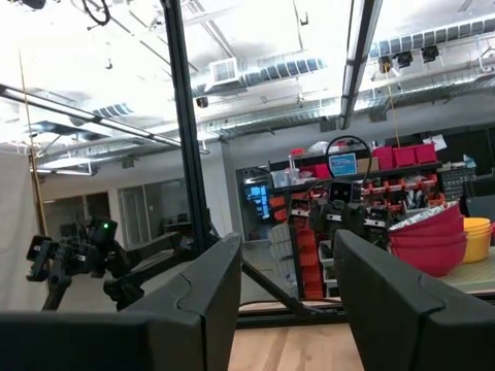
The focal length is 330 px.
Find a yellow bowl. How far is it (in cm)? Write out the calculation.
Location: (476, 251)
Opposite edges: (475, 260), (479, 234)
Size in pixels = √((479 − 475)² + (260 − 234)²) = 26 px
Actual size ≈ 4.7 cm
Distance = focal length × actual size ÷ size in pixels = 330 × 4.7 ÷ 26 = 59.7 cm
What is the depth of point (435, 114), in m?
4.270
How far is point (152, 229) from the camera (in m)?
4.881
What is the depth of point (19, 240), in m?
2.131
